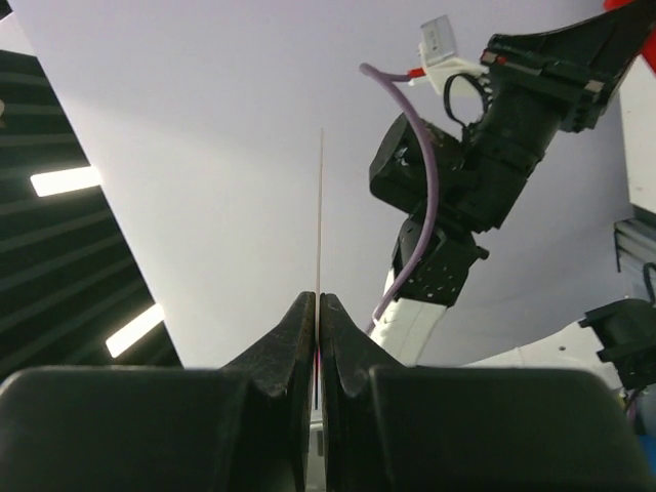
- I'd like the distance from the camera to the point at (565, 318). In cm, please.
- Roughly 74.8 cm
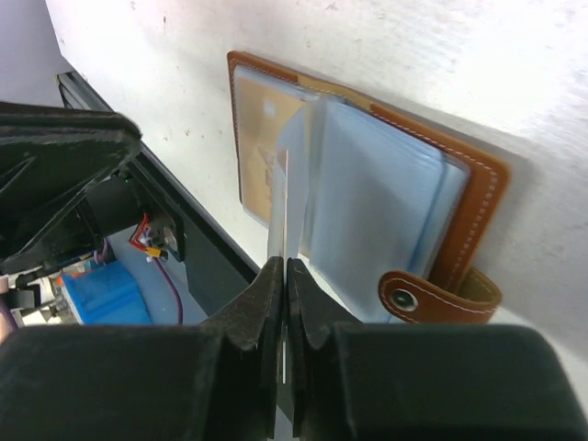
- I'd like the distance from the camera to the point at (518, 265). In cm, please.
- Roughly 12.5 cm
